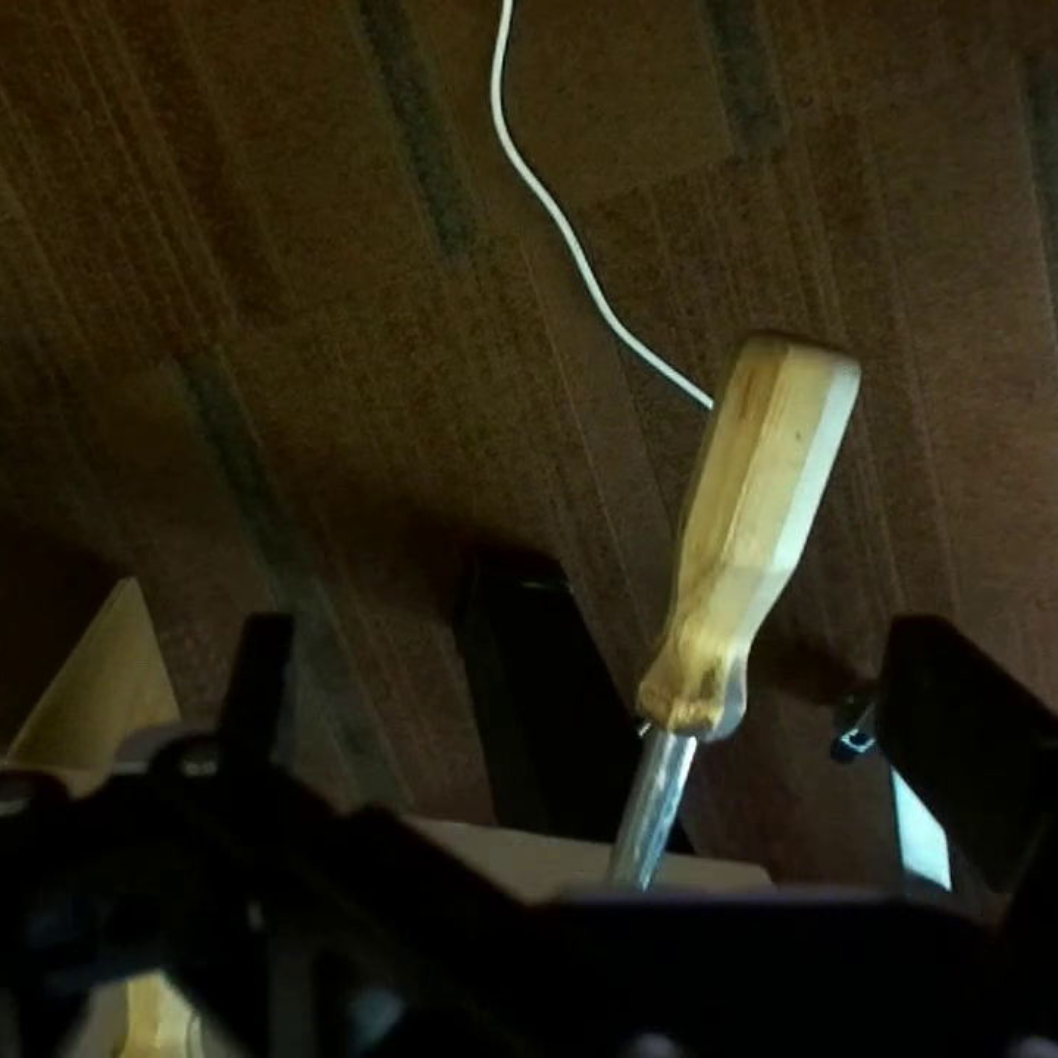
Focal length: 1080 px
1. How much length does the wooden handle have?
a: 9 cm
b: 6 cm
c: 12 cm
c
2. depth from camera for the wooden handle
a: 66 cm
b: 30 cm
b
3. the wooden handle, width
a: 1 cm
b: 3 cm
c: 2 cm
b
